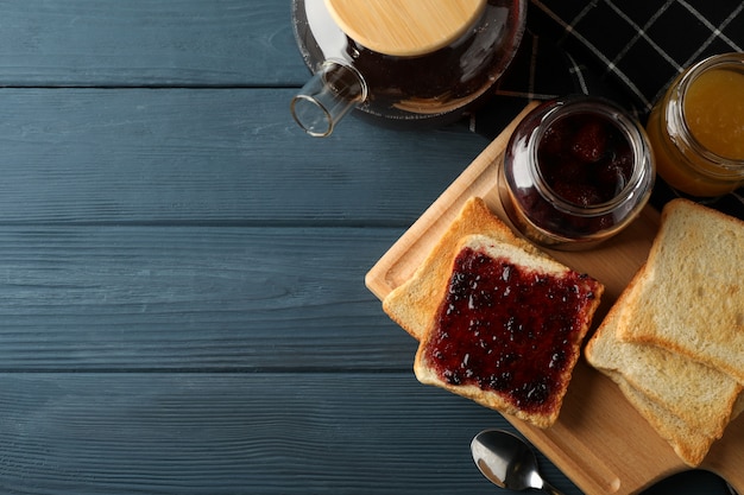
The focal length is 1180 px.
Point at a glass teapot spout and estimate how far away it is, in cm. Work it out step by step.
Position in the image: (328, 97)
Edges: (300, 126), (355, 69)
Apparent span = √((355 - 300)² + (126 - 69)²) = 79 px
Physical span ≈ 4.6 cm
Depth = focal length × physical span / apparent span = 1180 × 4.6 / 79 = 68.7 cm
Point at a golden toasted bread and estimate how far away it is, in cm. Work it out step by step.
Position in the image: (666, 387)
Edges: (599, 325), (720, 435)
Apparent span = √((720 - 599)² + (435 - 325)²) = 164 px
Physical span ≈ 10.0 cm
Depth = focal length × physical span / apparent span = 1180 × 10.0 / 164 = 72.0 cm
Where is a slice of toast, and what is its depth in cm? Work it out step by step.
Position in the image: (506, 328)
Edges: (506, 413), (509, 245)
Apparent span = √((509 - 506)² + (413 - 245)²) = 168 px
Physical span ≈ 10.2 cm
Depth = focal length × physical span / apparent span = 1180 × 10.2 / 168 = 71.6 cm
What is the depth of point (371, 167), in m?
0.778
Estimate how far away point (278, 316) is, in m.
0.780
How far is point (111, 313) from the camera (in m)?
0.786
